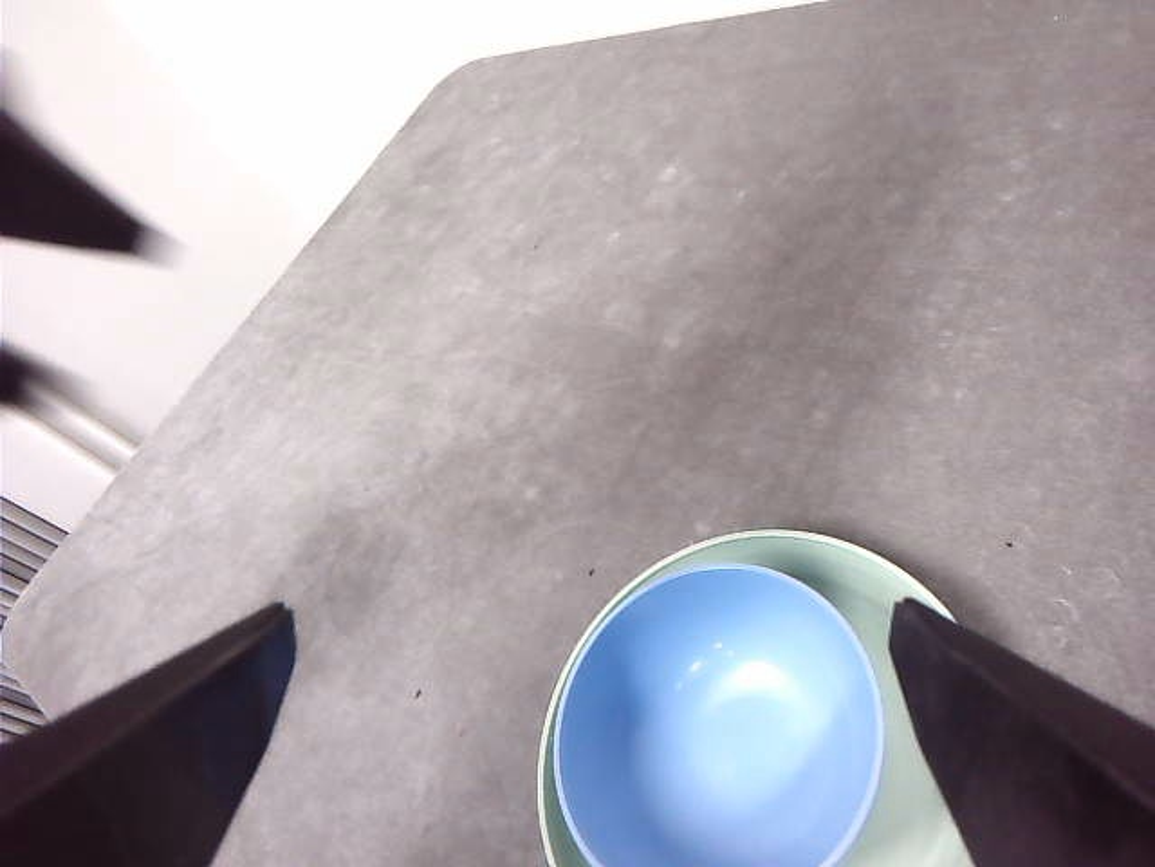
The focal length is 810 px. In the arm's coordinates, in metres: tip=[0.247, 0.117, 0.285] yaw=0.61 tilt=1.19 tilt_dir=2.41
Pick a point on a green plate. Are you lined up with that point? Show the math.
Green plate: at (908, 829)
Spot straight below the gripper: below the picture
Error right in the picture ≈ -0.001 m
Error up in the picture ≈ 0.044 m
Picture right, in the arm's axes = (cos(yaw), sin(yaw)) = (cos(0.61), sin(0.61)) = (0.820, 0.573)
Picture up, in the arm's axes = (-sin(yaw), cos(yaw)) = (-0.573, 0.820)
Move = error right × picture right + error up × picture up = -0.001 × (0.820, 0.573) + 0.044 × (-0.573, 0.820) = (-0.026, 0.036) m
New position = tip + move = (0.247, 0.117) + (-0.026, 0.036) = (0.221, 0.153) m
Length of the move = √((-0.026)² + 0.036²) = 0.044 m
Lined up (within 0.02 m)? 0.044 ≥ 0.02, so no
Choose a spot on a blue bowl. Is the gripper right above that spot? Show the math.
Blue bowl: at (719, 739)
Spot straight below the gripper: below the picture
Error right in the picture ≈ -0.073 m
Error up in the picture ≈ 0.090 m
Picture right, in the arm's axes = (cos(yaw), sin(yaw)) = (cos(0.61), sin(0.61)) = (0.820, 0.573)
Picture up, in the arm's axes = (-sin(yaw), cos(yaw)) = (-0.573, 0.820)
Move = error right × picture right + error up × picture up = -0.073 × (0.820, 0.573) + 0.090 × (-0.573, 0.820) = (-0.111, 0.032) m
New position = tip + move = (0.247, 0.117) + (-0.111, 0.032) = (0.136, 0.149) m
Length of the move = √((-0.111)² + 0.032²) = 0.116 m
Lined up (within 0.02 m)? 0.116 ≥ 0.02, so no
